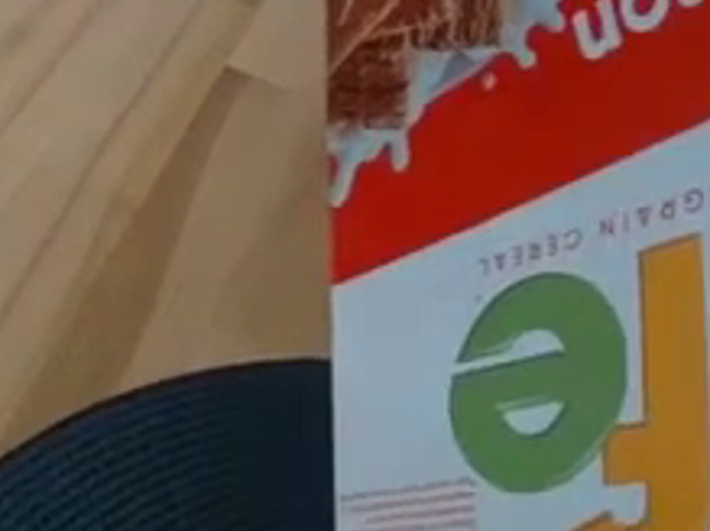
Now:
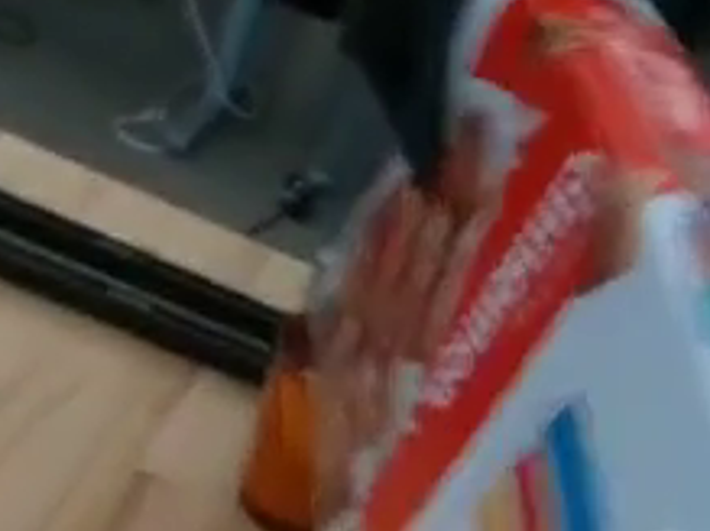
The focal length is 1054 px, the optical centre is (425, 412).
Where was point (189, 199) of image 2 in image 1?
out of view
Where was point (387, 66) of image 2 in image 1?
out of view
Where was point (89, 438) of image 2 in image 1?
[163, 28]
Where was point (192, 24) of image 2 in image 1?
out of view
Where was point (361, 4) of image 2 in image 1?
out of view
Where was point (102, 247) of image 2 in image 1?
out of view
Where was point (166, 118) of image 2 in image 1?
out of view
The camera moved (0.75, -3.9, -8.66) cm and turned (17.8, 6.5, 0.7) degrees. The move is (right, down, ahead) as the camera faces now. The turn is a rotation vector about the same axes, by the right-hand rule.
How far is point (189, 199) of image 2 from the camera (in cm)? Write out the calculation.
In image 1: out of view, so can't triangulate
Depth by eye ≈ 273.6 cm
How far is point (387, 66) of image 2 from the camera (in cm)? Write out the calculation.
In image 1: out of view, so can't triangulate
Depth by eye ≈ 41.1 cm
